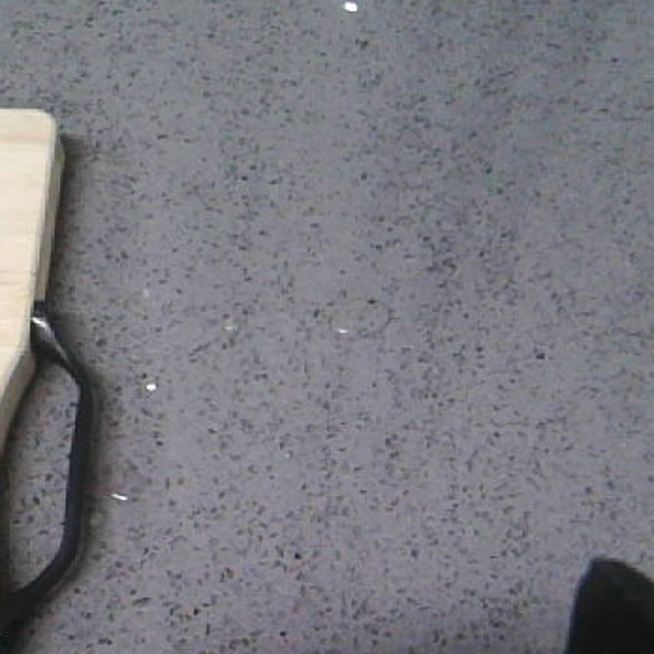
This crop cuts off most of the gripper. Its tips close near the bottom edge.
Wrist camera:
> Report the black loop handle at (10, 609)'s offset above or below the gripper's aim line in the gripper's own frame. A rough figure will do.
74 mm down.
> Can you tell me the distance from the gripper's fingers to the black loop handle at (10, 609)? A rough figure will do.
Roughly 155 mm.
